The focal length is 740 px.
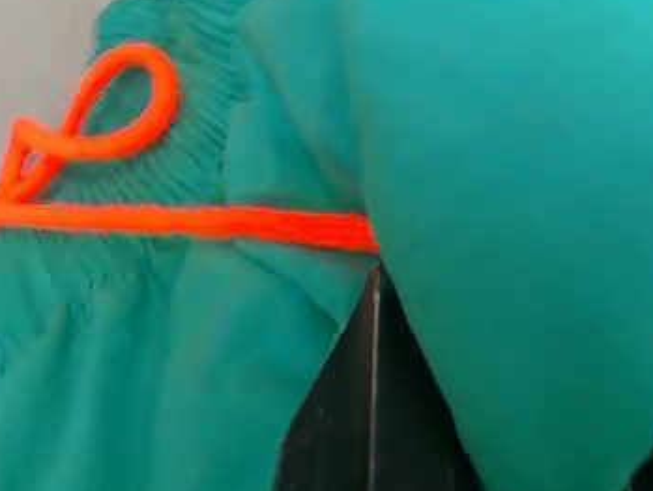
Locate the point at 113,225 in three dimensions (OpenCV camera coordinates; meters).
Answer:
(-0.037, -0.004, 0.134)

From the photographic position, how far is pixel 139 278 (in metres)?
0.129

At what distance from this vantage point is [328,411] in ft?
0.218

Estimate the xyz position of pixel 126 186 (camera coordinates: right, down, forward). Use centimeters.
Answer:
(-3.7, -1.1, 13.9)

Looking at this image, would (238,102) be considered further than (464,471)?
Yes

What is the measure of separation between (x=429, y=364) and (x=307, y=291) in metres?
0.043

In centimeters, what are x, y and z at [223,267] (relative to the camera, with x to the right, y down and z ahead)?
(-1.6, 0.3, 11.8)

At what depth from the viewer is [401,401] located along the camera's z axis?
0.207 ft

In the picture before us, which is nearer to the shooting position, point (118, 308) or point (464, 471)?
point (464, 471)

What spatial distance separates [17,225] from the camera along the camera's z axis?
0.469ft

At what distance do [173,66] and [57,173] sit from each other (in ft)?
0.105

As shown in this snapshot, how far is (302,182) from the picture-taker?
0.109 m

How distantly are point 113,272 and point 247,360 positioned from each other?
0.035m

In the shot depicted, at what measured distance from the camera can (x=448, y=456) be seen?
2.37 inches

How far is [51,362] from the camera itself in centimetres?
13.0

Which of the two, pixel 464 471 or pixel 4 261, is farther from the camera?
pixel 4 261

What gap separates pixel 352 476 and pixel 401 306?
1.6cm

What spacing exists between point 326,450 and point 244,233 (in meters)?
0.057

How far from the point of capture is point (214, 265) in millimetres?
120

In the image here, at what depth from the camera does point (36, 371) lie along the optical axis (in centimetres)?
13.0
